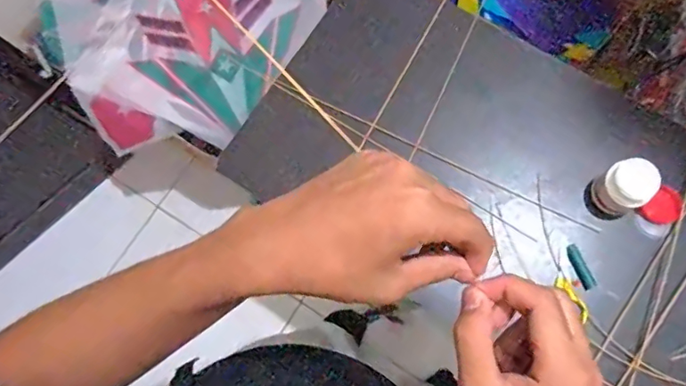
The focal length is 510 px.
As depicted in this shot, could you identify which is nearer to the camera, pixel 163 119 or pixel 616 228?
pixel 616 228

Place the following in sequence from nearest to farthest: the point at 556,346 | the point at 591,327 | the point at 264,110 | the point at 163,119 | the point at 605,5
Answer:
the point at 556,346 → the point at 591,327 → the point at 264,110 → the point at 163,119 → the point at 605,5

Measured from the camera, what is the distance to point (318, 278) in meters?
0.28

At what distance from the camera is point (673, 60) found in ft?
3.39

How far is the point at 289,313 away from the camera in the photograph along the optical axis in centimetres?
137.2

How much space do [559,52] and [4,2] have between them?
135.8cm

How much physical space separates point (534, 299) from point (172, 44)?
999mm

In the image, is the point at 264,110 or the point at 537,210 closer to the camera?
the point at 537,210

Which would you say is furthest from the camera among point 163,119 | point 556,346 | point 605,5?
point 605,5

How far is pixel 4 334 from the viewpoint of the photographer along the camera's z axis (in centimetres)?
33.8

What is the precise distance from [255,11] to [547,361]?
983mm

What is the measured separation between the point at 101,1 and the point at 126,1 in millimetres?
52

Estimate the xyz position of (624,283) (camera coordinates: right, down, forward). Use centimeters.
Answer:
(36.1, 11.7, 63.2)

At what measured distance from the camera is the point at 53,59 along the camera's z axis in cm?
113.2

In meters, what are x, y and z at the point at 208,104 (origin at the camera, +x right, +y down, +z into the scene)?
(-0.286, -0.189, 1.113)

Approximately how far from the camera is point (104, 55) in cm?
112.2

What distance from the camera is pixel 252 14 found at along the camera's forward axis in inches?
42.70

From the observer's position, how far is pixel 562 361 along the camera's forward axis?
0.28 metres

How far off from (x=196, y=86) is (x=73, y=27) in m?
0.29

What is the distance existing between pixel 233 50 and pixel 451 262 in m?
0.89

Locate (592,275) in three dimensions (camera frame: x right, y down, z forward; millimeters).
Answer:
(322, 107, 637)

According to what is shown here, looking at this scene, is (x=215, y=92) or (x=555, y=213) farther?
(x=215, y=92)

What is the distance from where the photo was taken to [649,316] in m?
0.61
